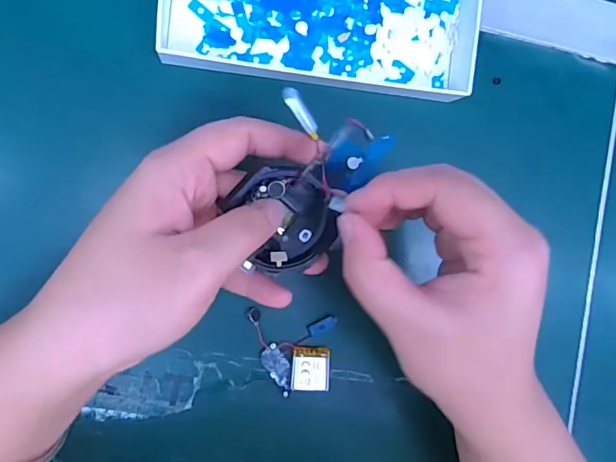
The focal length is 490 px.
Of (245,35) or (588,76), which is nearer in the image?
(245,35)

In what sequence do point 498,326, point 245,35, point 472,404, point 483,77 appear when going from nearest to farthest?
1. point 498,326
2. point 472,404
3. point 245,35
4. point 483,77

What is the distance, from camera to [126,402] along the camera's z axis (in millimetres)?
274

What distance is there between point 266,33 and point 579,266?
0.819 ft

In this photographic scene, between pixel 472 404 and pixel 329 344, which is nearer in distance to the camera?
pixel 472 404

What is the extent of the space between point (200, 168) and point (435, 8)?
184mm

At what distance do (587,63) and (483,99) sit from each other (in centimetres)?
7.5

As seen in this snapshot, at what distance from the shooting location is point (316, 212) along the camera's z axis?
0.764 feet

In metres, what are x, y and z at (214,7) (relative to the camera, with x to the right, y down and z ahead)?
(-0.053, -0.126, 0.264)

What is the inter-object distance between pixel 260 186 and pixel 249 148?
0.018 m

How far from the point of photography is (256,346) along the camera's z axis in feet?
0.937

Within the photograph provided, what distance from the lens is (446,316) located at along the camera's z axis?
194mm

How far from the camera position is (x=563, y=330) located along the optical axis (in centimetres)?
33.3

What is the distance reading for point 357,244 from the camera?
0.665 ft

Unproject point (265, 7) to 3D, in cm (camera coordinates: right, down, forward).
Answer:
(-2.4, -12.8, 26.9)

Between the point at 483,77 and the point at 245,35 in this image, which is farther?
the point at 483,77

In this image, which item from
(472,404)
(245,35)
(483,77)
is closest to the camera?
(472,404)

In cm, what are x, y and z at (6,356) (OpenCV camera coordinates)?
(-11.1, 4.5, 18.4)

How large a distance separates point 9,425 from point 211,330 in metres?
0.111

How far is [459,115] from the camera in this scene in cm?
30.6

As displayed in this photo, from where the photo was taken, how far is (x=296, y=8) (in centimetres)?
27.1

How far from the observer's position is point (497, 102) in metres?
0.307

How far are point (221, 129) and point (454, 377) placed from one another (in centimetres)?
14.1
